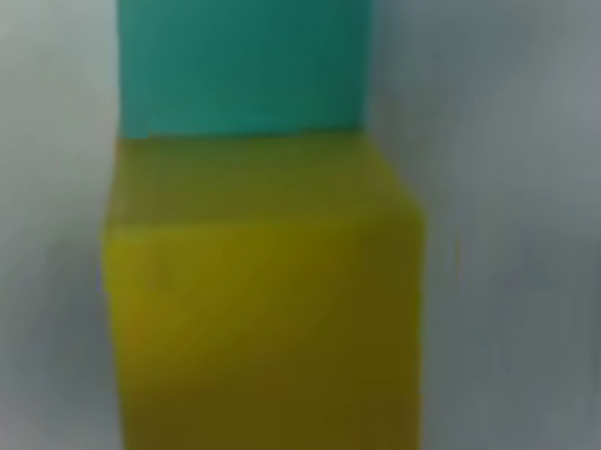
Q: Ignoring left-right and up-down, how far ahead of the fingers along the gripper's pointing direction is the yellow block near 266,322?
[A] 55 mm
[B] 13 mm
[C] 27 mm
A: B
